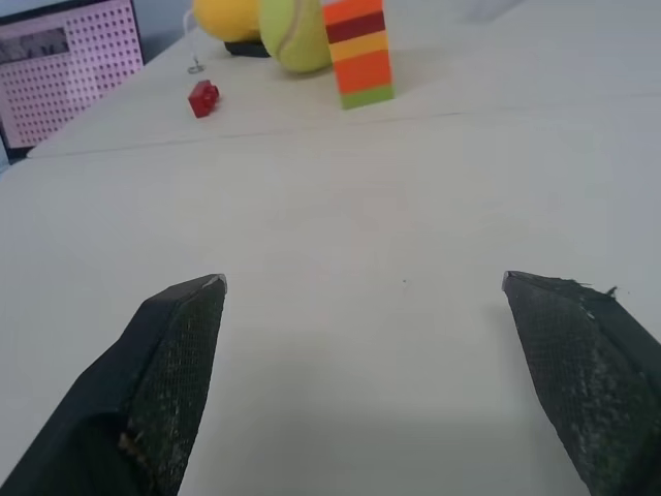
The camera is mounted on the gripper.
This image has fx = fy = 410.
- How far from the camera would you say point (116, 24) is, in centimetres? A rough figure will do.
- Its depth is about 65 cm.
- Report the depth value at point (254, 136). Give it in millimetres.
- It's about 257 mm away.
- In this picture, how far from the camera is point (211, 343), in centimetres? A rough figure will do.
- Close to 9 cm.
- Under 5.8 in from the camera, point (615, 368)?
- yes
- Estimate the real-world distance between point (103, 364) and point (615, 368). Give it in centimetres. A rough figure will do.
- It's about 8 cm.
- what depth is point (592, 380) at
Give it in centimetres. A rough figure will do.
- Looks like 7 cm.
